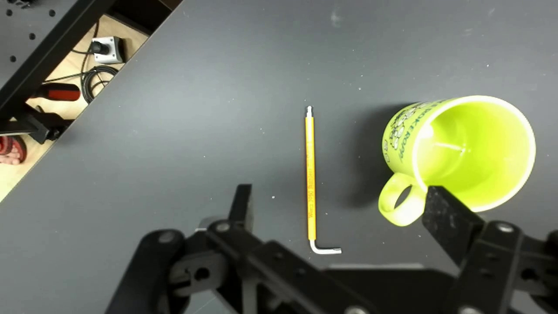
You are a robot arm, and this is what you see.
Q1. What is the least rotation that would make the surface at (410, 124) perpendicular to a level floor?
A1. approx. 0 degrees

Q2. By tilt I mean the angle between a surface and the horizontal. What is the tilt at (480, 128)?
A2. approx. 89 degrees

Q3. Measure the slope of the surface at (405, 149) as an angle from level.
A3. approx. 89 degrees

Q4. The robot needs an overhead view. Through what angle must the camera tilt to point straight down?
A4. approx. 9 degrees

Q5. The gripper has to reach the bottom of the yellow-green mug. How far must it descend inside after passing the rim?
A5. approx. 0.10 metres

